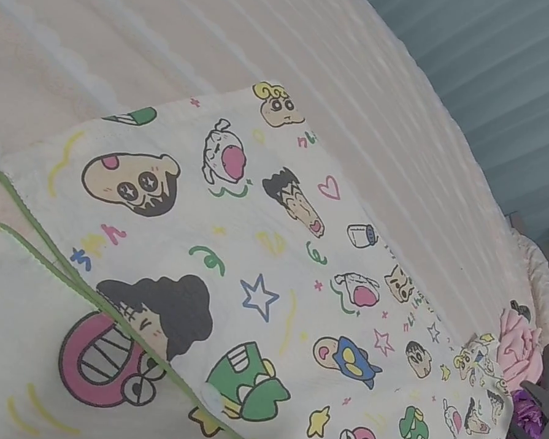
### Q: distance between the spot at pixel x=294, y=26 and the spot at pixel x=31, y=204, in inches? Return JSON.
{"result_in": 16.1}

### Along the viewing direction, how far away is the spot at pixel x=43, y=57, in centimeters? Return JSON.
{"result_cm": 16.7}

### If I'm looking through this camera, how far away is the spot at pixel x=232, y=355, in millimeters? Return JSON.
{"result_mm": 152}

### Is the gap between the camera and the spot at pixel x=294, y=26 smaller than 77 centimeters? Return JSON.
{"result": true}

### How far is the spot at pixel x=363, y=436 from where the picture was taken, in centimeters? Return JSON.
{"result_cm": 18.6}

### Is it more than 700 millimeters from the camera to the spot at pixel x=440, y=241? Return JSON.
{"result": false}

